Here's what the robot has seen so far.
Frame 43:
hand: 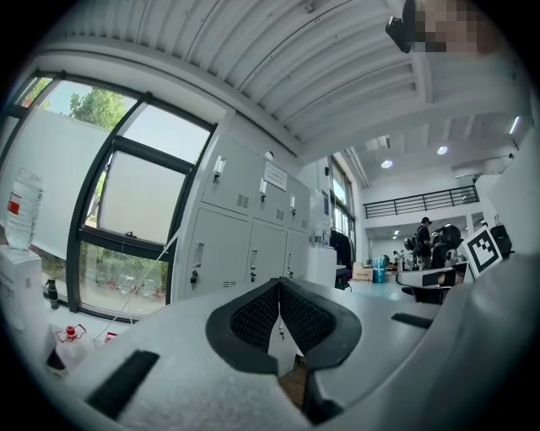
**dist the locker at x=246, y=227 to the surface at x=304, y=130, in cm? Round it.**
Approximately 174 centimeters.

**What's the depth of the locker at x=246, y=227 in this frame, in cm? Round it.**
The depth is 68 centimeters.

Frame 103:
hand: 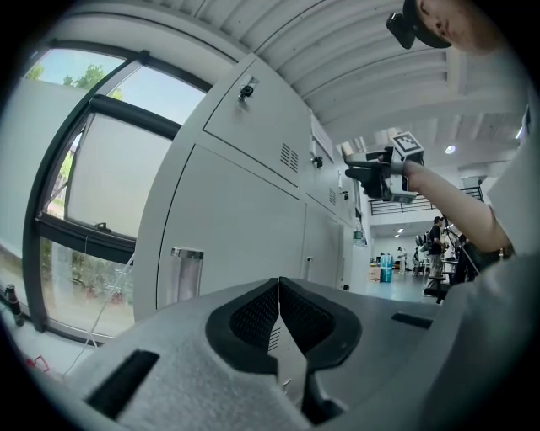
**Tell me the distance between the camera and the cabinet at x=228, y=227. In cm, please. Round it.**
Estimated at 19 centimeters.

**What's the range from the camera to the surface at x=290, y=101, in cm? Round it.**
Looks like 36 centimeters.

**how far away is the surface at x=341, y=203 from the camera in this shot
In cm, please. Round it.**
The surface at x=341, y=203 sits about 59 centimeters away.

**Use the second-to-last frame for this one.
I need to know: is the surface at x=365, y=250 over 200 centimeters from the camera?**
Yep.

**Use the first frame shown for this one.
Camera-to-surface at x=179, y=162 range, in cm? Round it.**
About 102 centimeters.

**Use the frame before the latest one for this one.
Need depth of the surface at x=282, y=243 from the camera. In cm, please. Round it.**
About 85 centimeters.

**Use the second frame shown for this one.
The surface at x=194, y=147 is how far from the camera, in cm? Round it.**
Roughly 16 centimeters.

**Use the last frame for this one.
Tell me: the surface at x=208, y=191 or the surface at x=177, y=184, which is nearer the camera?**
The surface at x=177, y=184, by the look of it.

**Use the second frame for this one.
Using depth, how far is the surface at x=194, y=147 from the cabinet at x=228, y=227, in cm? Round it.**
13 centimeters or so.

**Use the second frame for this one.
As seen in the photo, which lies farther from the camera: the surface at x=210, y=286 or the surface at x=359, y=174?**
The surface at x=359, y=174 is the more distant one.

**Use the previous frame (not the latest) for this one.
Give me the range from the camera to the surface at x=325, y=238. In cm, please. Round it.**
About 123 centimeters from the camera.

